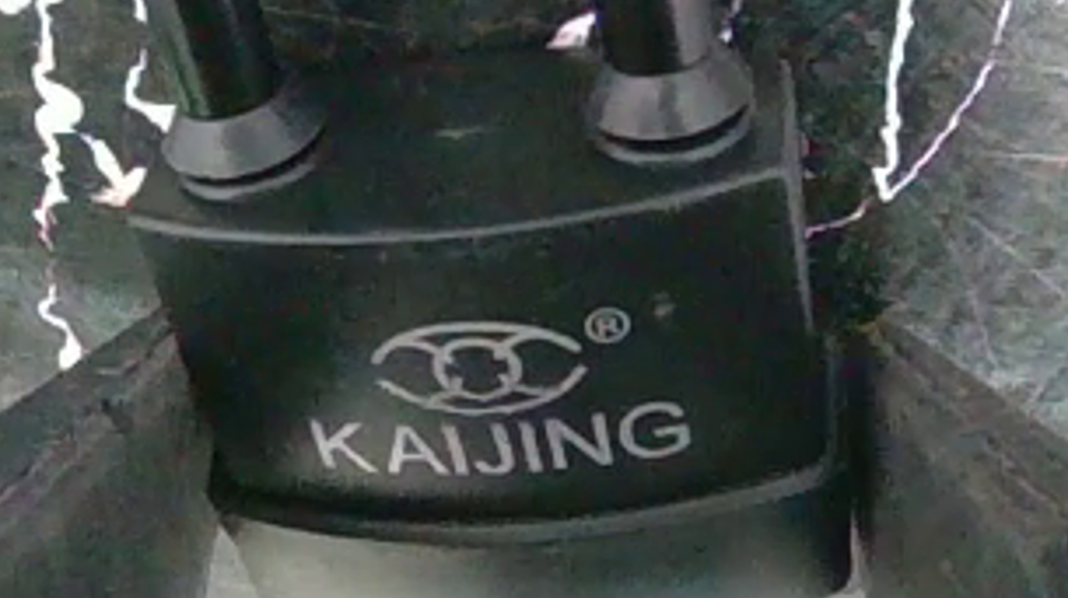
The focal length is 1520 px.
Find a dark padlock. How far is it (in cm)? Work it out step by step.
Location: (474, 243)
Edge pixels: (166, 167), (787, 79)
Span in the image = sqrt((787 - 166)**2 + (167 - 79)**2) = 627 px
True span ~ 4.9 cm
Distance from the camera = focal length * true span / span in the image = 1520 * 4.9 / 627 = 11.9 cm
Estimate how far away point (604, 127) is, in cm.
11.6
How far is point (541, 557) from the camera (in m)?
0.128
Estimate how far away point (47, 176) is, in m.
0.143
